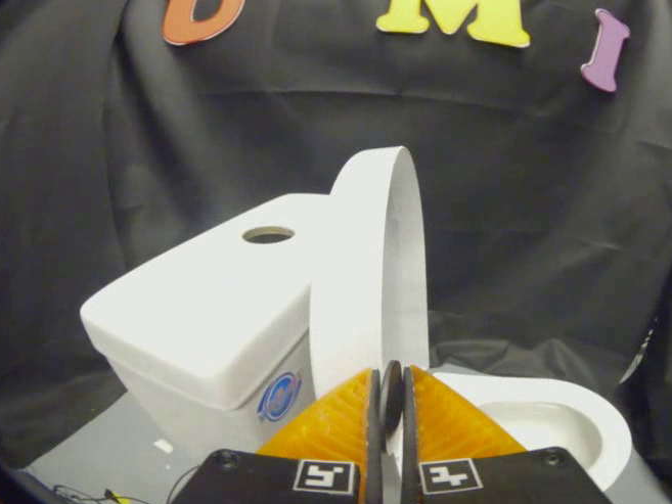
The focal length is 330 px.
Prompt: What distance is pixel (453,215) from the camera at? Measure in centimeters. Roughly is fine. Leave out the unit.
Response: 90

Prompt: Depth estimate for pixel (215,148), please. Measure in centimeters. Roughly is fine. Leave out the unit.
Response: 92

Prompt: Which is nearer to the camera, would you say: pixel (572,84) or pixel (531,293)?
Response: pixel (572,84)

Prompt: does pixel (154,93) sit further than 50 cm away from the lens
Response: Yep.

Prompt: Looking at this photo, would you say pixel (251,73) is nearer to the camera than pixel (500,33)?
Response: Nope.

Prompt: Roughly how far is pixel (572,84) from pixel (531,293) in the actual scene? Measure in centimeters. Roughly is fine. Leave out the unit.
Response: 79

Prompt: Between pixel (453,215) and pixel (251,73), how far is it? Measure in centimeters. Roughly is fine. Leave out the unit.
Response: 77

